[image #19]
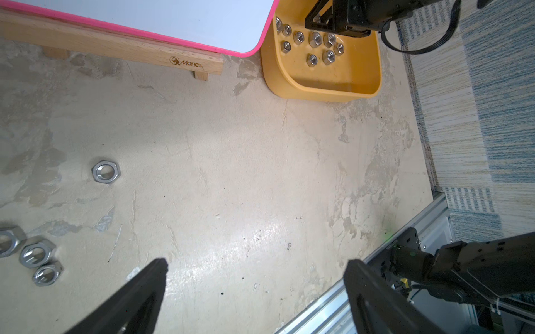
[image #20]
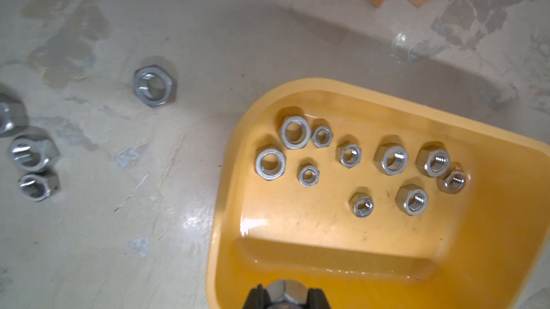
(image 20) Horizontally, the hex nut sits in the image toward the right.
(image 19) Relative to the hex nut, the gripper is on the right.
